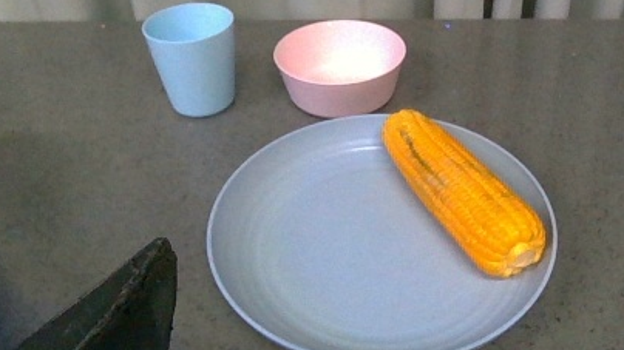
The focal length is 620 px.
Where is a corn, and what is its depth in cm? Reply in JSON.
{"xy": [498, 230], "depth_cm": 37.1}
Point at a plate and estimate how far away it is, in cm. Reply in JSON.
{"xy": [331, 258], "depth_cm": 40.4}
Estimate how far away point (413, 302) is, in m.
0.374
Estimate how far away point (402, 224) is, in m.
0.429
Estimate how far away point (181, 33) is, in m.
0.565
